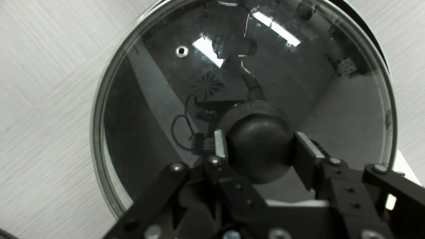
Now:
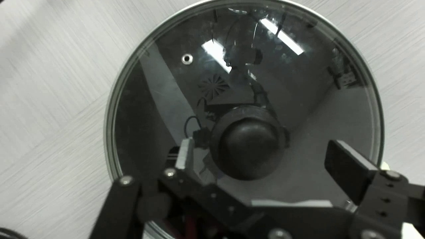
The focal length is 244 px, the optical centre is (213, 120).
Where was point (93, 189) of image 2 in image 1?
[76, 173]
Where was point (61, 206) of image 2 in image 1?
[42, 193]
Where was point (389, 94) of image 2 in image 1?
[386, 54]
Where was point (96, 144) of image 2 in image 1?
[76, 123]
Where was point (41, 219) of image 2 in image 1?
[20, 209]
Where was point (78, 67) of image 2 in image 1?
[49, 37]
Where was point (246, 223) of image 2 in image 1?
on the gripper
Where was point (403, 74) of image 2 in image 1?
[400, 32]
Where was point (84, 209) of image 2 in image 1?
[68, 194]
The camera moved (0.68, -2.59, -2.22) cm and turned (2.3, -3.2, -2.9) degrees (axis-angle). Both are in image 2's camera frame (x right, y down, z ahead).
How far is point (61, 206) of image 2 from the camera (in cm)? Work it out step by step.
Same point in image 1: (42, 193)
Lens distortion: small
Corrected for the turn = (42, 193) rotated by (-2.3, 3.2, 2.9) degrees = (56, 193)
Shift in y = 193 − 206 = -13 px
Pixels from centre = 193 − 120 = 73 px
Depth = (focal length × move down − pixels from centre × move ahead) / shift = (244 × (-2.59) − 73 × (-2.22)) / (-13) = (-631.96 − (-162.06)) / (-13) = -469.9 / (-13) = 36.1 cm
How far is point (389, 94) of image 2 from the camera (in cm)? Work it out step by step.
Same point in image 1: (386, 54)
Lens distortion: small
Corrected for the turn = (386, 54) rotated by (-2.3, 3.2, 2.9) degrees = (409, 71)
Shift in y = 71 − 94 = -23 px
Pixels from centre = 71 − 120 = -49 px
Depth = (focal length × move down − pixels from centre × move ahead) / shift = (244 × (-2.59) − (-49) × (-2.22)) / (-23) = (-631.96 − 108.78) / (-23) = -740.74 / (-23) = 32.2 cm
